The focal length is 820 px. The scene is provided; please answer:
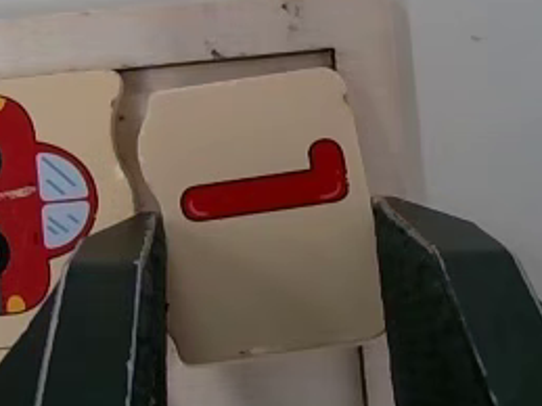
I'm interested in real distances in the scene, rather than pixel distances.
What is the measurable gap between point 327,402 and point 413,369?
0.022 m

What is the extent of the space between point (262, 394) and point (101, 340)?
0.041m

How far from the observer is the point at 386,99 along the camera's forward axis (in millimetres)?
108

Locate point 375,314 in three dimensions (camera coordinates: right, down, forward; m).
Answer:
(0.012, 0.014, 0.101)

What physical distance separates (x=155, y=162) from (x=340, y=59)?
0.028 m

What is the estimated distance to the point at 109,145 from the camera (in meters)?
0.103

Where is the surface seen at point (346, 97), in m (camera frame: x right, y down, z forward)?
(0.009, -0.013, 0.101)

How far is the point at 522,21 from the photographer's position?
11.0 cm

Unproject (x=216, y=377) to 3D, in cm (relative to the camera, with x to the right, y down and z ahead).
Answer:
(-0.7, 2.3, 10.6)

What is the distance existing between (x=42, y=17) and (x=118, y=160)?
0.85 inches

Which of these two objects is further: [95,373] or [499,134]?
[499,134]

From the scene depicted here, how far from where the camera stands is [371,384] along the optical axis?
10.9 cm

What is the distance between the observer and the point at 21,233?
10.3cm

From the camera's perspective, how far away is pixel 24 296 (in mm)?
103

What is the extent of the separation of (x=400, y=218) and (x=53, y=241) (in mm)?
44

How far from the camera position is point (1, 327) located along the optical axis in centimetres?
10.4

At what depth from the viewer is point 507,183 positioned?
11.0 centimetres

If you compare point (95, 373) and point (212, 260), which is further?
point (212, 260)

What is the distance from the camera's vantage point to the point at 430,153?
0.358ft

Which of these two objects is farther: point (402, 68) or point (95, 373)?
point (402, 68)
